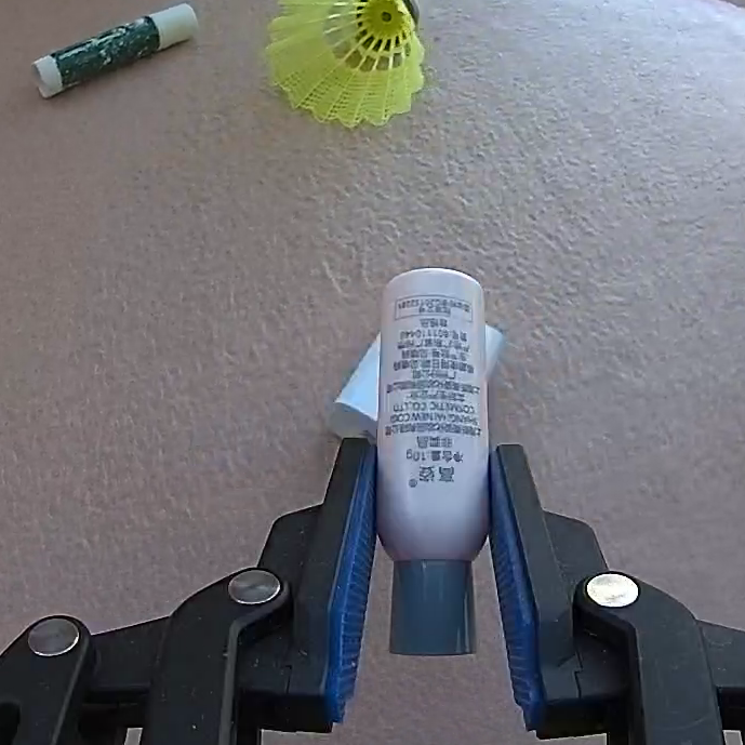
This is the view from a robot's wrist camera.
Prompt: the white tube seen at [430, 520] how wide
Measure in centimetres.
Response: around 1.9cm

